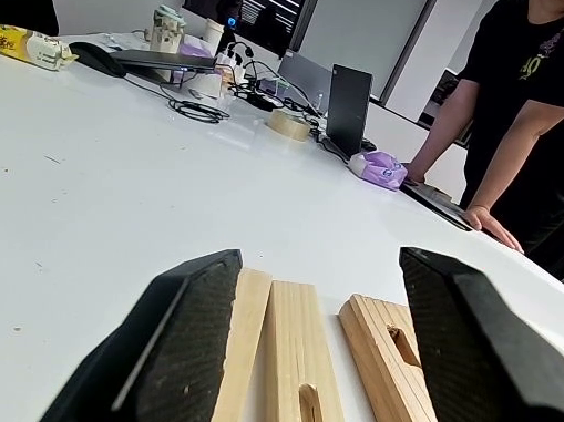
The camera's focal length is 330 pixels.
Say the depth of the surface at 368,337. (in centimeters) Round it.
About 22 cm

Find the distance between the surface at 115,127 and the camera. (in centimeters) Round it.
About 45 cm

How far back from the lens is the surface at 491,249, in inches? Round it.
About 27 in

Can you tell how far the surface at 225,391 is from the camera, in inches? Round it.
About 6 in

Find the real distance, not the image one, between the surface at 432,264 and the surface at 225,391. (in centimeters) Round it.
About 11 cm

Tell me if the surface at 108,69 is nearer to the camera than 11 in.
No

